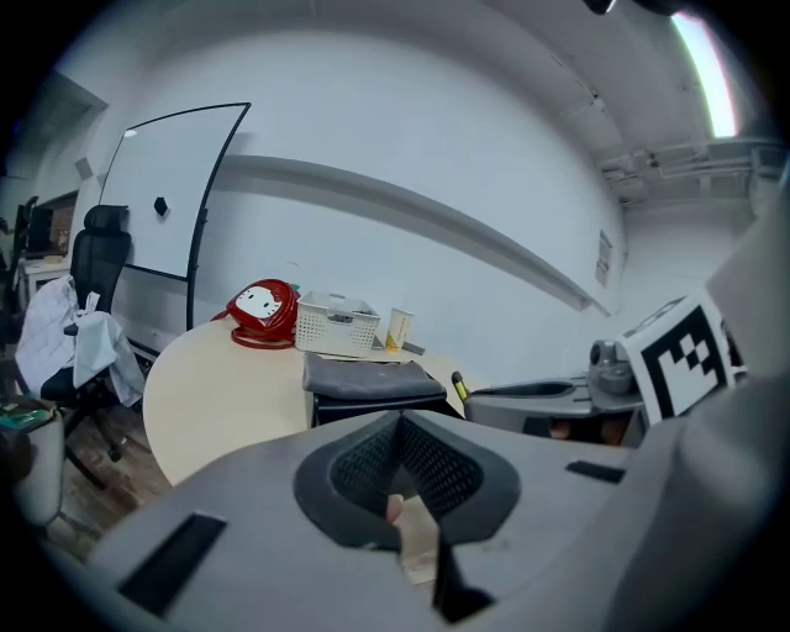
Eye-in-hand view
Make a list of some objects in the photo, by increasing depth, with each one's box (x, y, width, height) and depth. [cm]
gray fabric pouch: [302, 353, 142, 47], 27.1 cm
white plastic basket: [295, 291, 85, 67], 49.8 cm
yellow white cup: [385, 309, 29, 44], 65.3 cm

